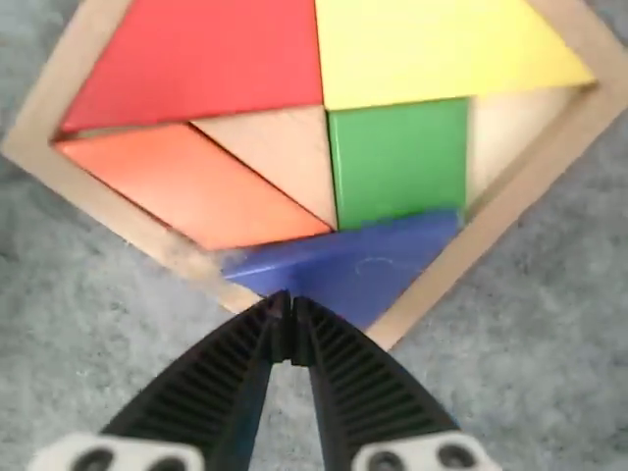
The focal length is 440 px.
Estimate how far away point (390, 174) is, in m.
0.119
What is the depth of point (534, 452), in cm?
16.0
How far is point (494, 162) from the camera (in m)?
0.125
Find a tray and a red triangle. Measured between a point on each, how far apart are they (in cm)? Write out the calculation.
Tray: pixel (28, 144), depth ≈ 11.8 cm
Red triangle: pixel (205, 58), depth ≈ 10.9 cm
Difference in the image plane ≈ 5.2 cm
Depth difference = 11.8 - 10.9 = 0.9 cm
Total distance = √(difference in the image plane² + depth difference²) = √(5.2² + 0.9²) = 5.3 cm
